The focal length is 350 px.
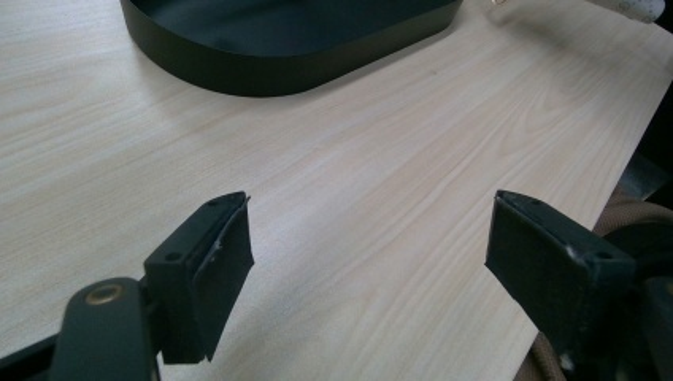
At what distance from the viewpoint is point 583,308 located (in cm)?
6.6

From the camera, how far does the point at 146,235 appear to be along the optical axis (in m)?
0.148

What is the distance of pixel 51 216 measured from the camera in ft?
0.466

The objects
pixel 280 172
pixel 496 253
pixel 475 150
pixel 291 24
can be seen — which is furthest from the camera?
pixel 291 24

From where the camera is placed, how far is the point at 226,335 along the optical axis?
0.135 m

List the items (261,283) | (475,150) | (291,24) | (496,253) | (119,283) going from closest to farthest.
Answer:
(119,283)
(496,253)
(261,283)
(475,150)
(291,24)

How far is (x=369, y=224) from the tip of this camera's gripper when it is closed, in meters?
0.065

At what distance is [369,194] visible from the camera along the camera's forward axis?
18.7 cm

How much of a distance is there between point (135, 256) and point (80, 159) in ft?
0.186

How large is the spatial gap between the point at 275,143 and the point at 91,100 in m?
0.096

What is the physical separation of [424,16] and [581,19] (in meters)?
0.263

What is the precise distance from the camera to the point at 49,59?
18.2cm

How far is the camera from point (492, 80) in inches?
10.93

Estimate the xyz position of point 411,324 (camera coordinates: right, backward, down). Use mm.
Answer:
(34, -155, 60)

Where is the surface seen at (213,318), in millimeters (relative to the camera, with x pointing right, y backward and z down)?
(-27, -76, 28)

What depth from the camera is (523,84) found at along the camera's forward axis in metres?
0.285

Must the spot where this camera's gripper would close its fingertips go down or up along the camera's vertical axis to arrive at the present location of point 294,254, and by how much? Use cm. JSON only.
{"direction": "down", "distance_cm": 2.2}

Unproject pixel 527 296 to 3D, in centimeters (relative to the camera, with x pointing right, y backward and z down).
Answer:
(4.6, -8.2, 2.5)

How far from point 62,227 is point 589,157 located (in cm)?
32.3

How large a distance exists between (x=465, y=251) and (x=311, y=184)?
0.292 feet

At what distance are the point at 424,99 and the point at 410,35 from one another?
57 millimetres

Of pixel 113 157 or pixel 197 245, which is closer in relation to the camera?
pixel 197 245

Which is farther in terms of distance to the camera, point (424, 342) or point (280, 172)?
point (280, 172)

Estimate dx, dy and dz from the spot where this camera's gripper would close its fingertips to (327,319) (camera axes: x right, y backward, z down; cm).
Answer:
(-1.3, -3.4, 4.8)

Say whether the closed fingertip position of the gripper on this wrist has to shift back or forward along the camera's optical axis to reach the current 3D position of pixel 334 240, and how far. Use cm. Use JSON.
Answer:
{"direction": "forward", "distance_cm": 5.4}

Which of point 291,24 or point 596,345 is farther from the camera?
point 291,24

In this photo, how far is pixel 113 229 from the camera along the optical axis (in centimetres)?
14.5
